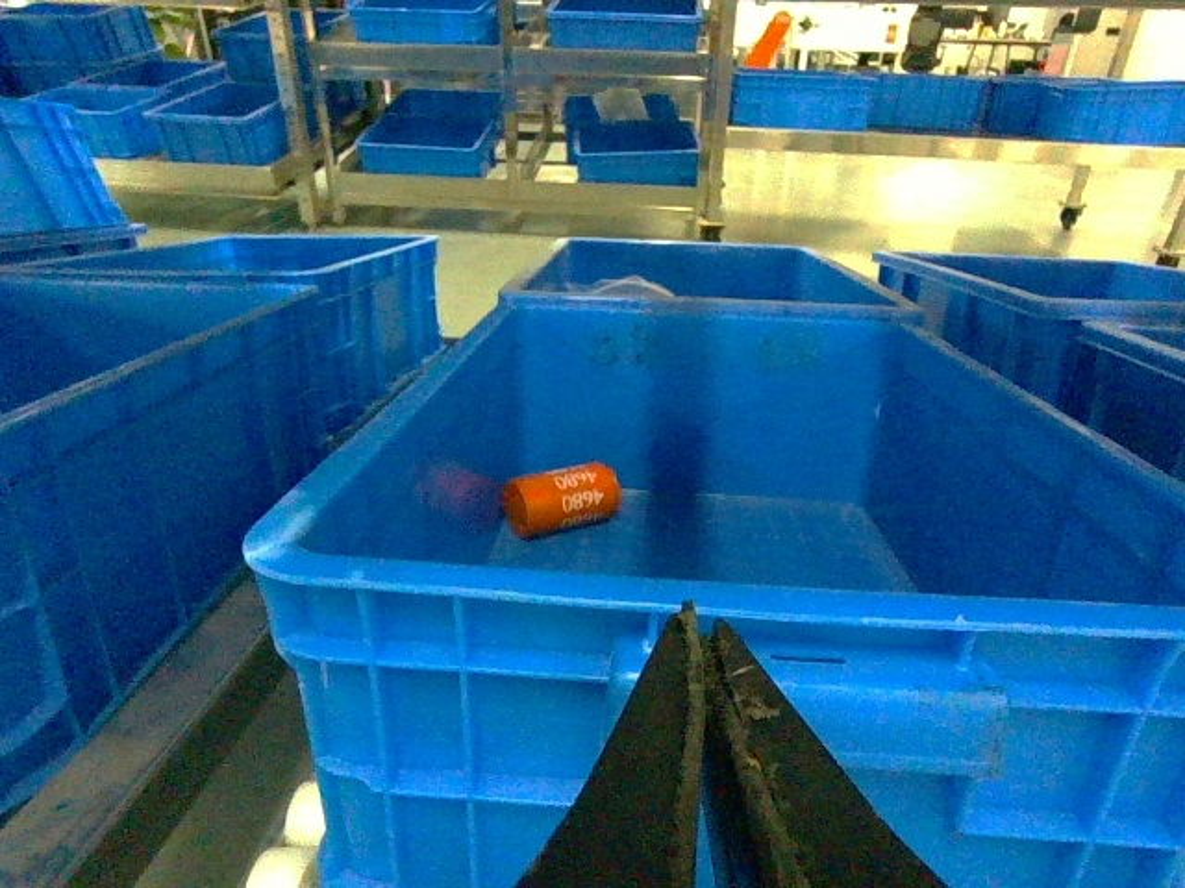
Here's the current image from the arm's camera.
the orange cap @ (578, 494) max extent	8.7 cm.
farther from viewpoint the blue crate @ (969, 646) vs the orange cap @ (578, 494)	The orange cap.
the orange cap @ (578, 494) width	4.5 cm.
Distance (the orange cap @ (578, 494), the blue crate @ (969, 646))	38.4 cm.
